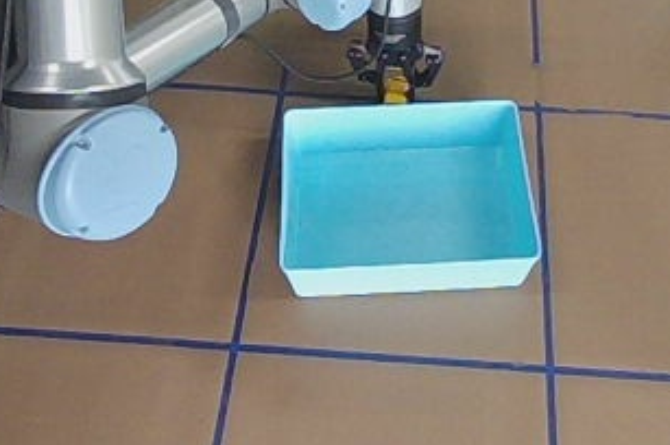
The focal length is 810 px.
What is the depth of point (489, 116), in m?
1.146
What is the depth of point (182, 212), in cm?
113.0
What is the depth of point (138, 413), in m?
0.978
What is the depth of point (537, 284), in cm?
107.1
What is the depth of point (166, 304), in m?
1.057
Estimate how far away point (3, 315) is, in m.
1.049
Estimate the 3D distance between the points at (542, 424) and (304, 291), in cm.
33.8
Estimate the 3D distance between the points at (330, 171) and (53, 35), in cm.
57.9
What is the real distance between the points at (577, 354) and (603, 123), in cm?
36.9
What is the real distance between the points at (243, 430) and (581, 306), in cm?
45.5
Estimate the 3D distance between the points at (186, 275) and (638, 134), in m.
0.687
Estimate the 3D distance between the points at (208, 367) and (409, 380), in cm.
25.1
